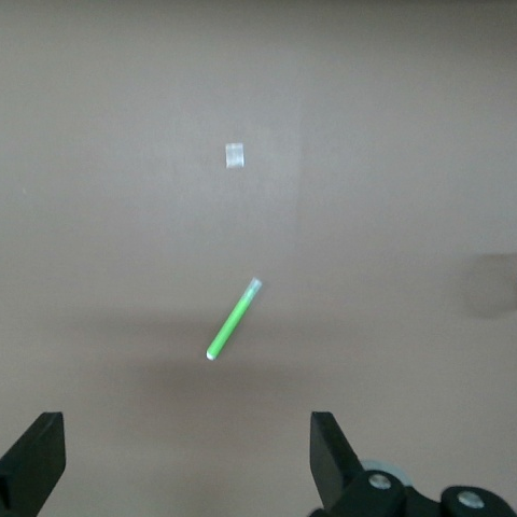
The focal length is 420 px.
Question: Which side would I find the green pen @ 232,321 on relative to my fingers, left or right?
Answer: right

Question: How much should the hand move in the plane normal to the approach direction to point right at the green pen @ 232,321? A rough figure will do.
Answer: right 0.03 m; down 0.06 m

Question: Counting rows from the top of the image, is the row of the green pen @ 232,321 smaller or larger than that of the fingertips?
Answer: smaller

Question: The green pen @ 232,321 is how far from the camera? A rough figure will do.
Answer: 0.60 m

